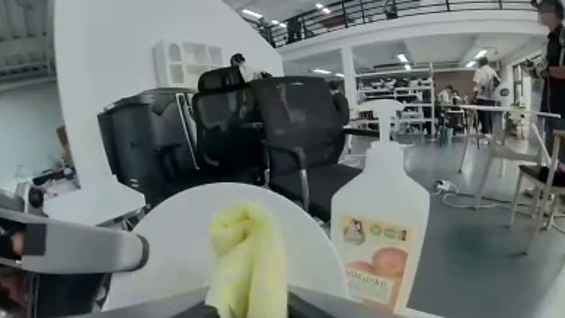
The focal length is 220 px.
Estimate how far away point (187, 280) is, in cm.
12.7
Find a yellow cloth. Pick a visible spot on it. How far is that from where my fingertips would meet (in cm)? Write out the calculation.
Where the fingertips would meet: at (244, 279), depth ≈ 10.7 cm
Yellow cloth: at (246, 295), depth ≈ 8.2 cm
Forward = object depth - fingertip depth = 8.2 - 10.7 = -2.5 cm
Right of the fingertips ≈ 0.2 cm
Down from the fingertips ≈ -0.5 cm
Straight-line distance = √(forward² + right² + down²) = √((-2.5)² + 0.2² + (-0.5)²) = 2.6 cm
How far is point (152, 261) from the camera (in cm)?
13.1
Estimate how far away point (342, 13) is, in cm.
474.0
